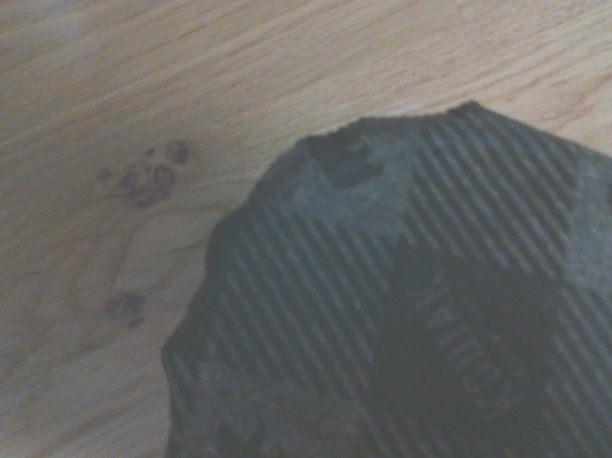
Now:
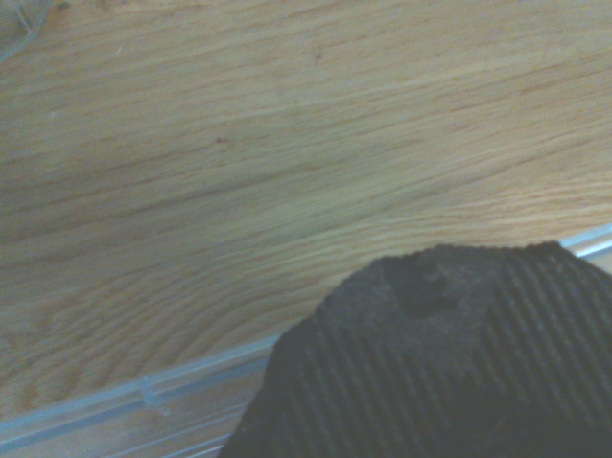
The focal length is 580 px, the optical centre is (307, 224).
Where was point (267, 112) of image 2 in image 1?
out of view
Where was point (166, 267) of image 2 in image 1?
out of view
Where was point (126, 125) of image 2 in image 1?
out of view
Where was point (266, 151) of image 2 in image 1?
out of view
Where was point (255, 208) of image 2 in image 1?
out of view
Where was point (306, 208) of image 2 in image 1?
out of view
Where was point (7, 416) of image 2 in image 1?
out of view
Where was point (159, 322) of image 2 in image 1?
out of view
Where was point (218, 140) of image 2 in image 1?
out of view
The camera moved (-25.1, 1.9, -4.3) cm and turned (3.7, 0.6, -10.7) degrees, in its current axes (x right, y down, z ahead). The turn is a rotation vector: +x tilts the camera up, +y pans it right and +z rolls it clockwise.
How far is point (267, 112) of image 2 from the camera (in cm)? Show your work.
In image 1: out of view, so can't triangulate
Depth by eye ≈ 21.9 cm
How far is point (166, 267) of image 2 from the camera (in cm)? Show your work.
In image 1: out of view, so can't triangulate
Depth by eye ≈ 19.9 cm
